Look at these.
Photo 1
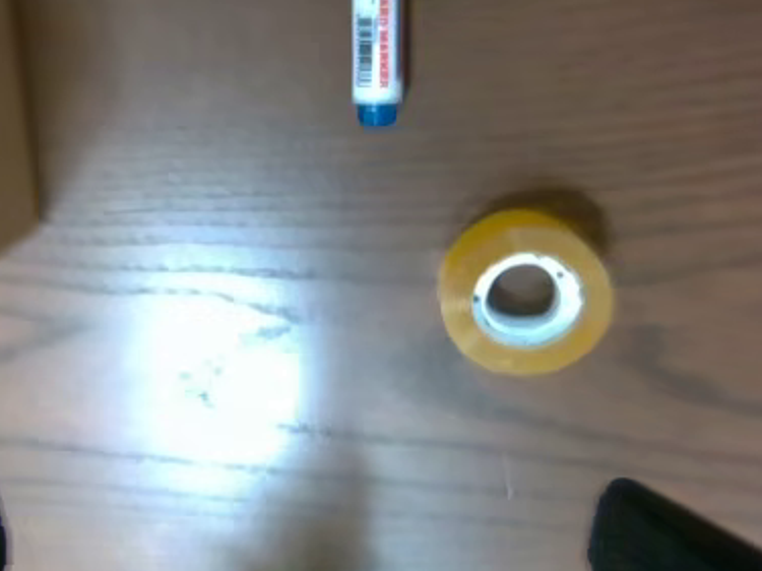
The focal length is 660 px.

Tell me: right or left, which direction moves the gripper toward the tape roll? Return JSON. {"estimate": "right"}
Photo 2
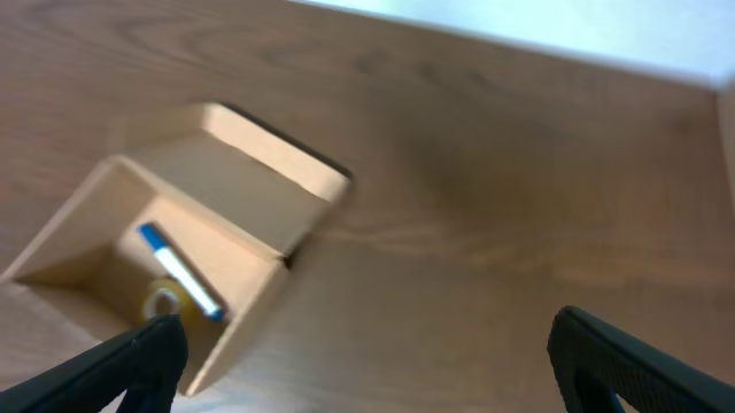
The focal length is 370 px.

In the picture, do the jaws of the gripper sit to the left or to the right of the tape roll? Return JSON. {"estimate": "right"}
